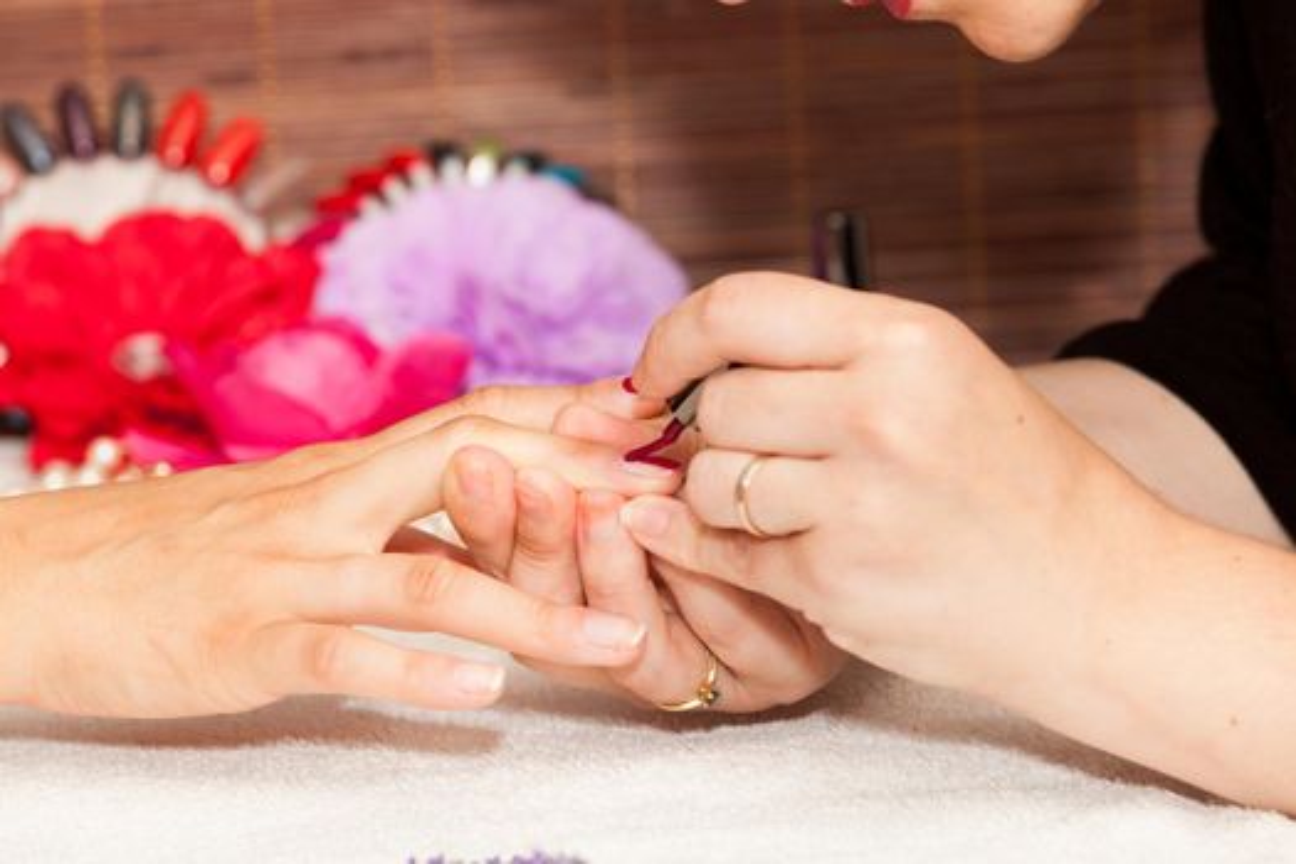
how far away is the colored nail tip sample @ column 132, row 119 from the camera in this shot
117.4 centimeters.
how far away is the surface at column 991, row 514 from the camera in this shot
64.1 centimeters.
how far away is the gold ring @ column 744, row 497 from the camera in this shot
65.7 centimeters.
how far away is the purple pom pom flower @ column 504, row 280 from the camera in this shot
104.1 centimeters.
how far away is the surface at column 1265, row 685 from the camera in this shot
65.4 centimeters.
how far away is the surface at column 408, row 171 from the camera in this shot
113.0 centimeters.
